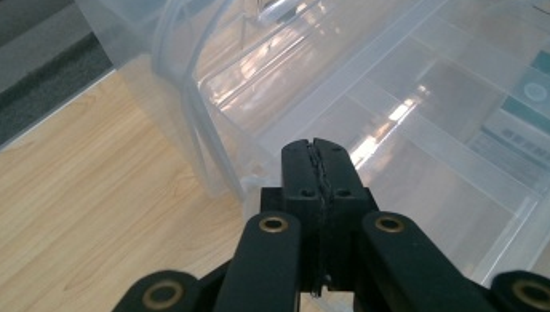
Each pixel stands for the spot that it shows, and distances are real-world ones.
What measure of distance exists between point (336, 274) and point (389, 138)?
299 mm

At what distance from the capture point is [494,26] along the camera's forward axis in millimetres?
436

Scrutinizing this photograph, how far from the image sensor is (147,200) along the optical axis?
0.35 metres

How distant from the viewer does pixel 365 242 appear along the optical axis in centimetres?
7.1

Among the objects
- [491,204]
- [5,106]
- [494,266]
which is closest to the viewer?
[494,266]

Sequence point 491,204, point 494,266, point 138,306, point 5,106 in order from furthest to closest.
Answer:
point 5,106 → point 491,204 → point 494,266 → point 138,306

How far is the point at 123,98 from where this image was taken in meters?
0.41

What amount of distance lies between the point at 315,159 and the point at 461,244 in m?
0.27

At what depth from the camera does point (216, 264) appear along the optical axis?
0.32m

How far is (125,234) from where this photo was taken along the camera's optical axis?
1.095ft

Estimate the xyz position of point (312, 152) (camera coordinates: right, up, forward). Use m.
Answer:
(0.013, 0.001, 0.118)

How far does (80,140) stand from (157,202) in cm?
12.2

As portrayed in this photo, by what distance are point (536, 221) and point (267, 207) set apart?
1.127 ft

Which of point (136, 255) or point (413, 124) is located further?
point (413, 124)

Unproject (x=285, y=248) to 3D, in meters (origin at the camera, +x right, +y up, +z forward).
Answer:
(0.002, -0.018, 0.067)

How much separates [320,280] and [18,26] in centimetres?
162.4

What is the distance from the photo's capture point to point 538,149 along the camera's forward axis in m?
0.36

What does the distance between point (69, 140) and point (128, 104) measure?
0.07m

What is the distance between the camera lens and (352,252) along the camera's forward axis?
0.08m

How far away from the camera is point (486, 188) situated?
33.9 cm

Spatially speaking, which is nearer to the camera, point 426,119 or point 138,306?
point 138,306

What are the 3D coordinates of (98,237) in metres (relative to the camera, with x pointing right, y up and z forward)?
(-0.169, -0.078, 0.333)

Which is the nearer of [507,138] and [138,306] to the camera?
[138,306]
